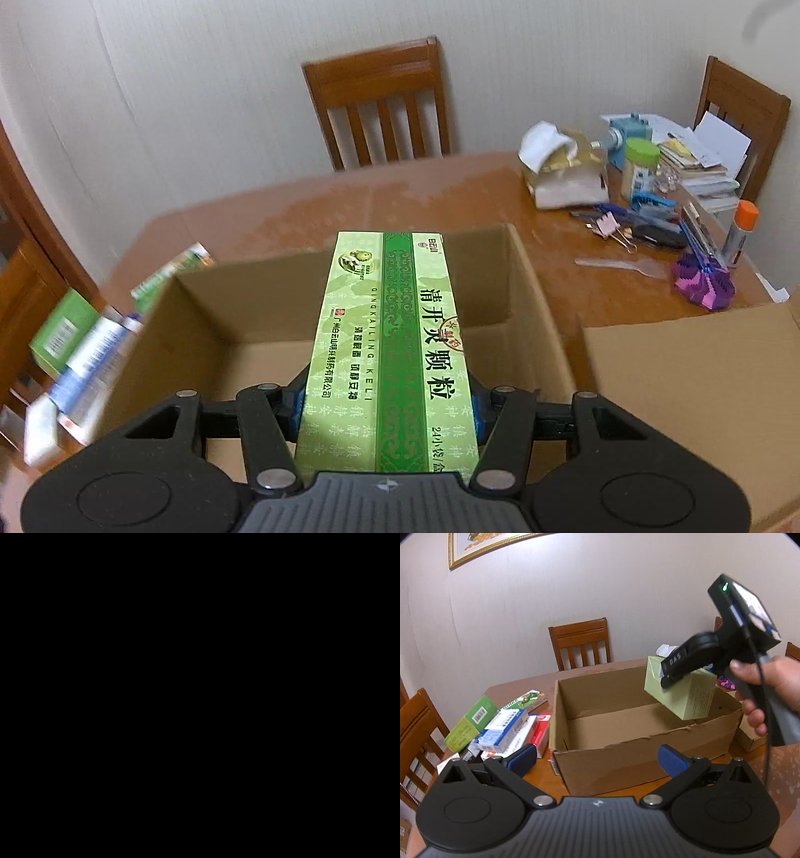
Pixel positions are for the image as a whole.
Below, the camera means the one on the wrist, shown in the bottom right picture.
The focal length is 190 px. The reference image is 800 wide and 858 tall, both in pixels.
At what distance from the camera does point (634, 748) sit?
0.700 ft

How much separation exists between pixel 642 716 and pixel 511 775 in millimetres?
375

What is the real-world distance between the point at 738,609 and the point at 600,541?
4.168 feet

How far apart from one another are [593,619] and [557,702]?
1015 millimetres

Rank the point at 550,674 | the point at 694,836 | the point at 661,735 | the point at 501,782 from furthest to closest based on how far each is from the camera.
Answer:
the point at 550,674 > the point at 661,735 > the point at 501,782 > the point at 694,836

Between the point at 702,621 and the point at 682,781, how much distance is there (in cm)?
160.4

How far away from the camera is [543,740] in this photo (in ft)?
1.189

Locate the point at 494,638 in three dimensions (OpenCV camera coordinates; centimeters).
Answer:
(-73.4, -44.9, 112.0)

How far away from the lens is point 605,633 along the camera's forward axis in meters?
1.180

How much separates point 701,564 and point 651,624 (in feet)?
2.404

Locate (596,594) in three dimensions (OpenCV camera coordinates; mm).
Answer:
(-6, -710, 1095)

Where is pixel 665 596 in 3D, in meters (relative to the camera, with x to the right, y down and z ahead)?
(0.494, -0.771, 1.143)

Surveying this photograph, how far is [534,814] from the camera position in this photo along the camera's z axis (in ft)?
0.168

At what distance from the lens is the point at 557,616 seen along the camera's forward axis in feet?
3.710

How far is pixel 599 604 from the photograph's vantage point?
1.131 metres

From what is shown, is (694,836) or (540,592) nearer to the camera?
(694,836)

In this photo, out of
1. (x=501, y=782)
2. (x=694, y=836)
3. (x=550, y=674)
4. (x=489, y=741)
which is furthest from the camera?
(x=550, y=674)

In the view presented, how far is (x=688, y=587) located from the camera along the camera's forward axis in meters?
1.112

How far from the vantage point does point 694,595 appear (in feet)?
3.768

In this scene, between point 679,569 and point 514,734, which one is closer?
point 514,734

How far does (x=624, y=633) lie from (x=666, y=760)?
49.46 inches

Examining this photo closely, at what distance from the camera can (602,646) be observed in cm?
124.3

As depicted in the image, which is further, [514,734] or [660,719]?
[660,719]
